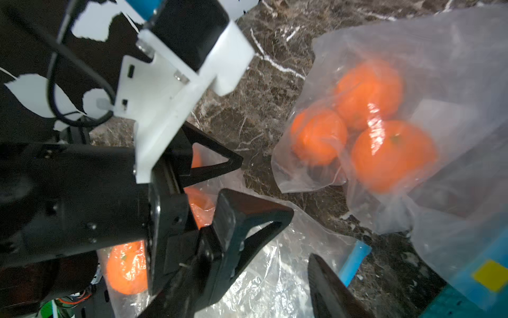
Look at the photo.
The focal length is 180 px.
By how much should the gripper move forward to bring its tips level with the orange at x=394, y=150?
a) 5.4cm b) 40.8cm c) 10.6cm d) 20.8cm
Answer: c
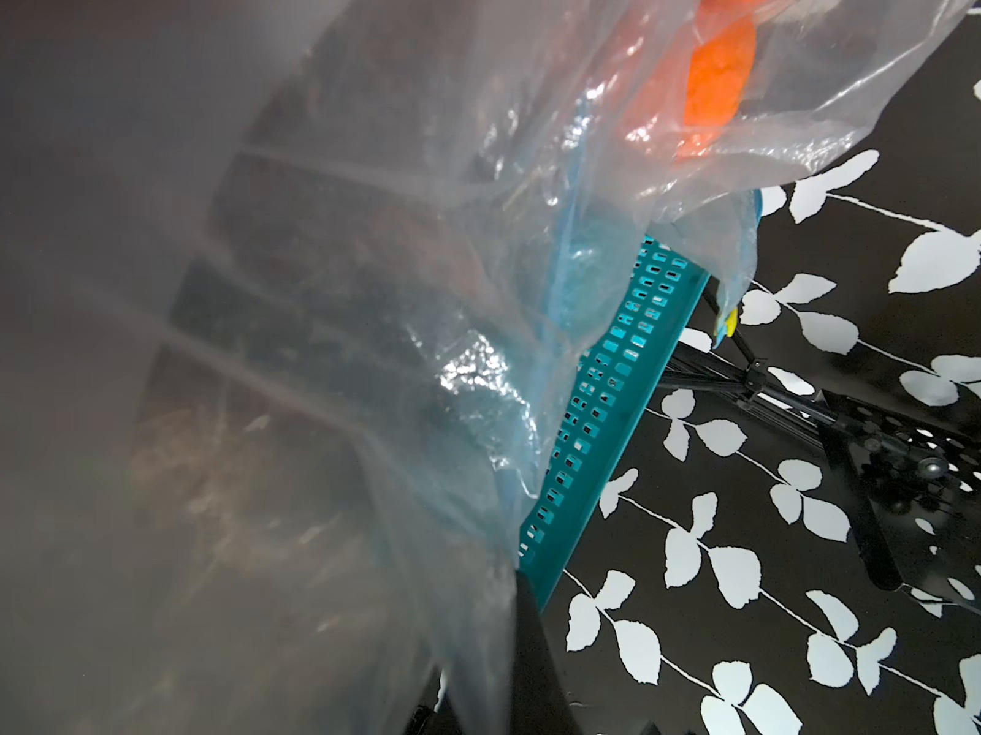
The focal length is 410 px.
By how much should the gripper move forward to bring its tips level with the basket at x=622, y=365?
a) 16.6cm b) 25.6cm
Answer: a
